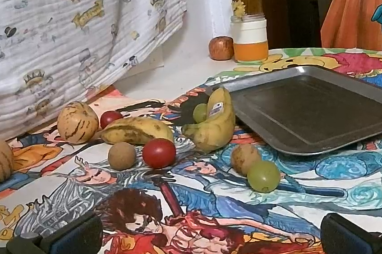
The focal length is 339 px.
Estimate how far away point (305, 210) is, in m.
0.234
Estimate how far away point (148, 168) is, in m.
0.323
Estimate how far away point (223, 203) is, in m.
0.253
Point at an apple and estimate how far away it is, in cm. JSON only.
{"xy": [221, 47], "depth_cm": 79.1}
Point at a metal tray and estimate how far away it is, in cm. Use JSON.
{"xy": [325, 113], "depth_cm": 39.6}
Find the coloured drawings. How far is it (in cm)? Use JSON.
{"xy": [343, 185], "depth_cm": 24.9}
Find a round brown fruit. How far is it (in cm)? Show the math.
Position in the image: (122, 155)
Opposite edges: (122, 142), (122, 170)
Size in the image = 170 - 142 = 28 px
Actual size ≈ 2.7 cm
Depth = focal length * actual size / size in the image = 339 * 2.7 / 28 = 32.7 cm
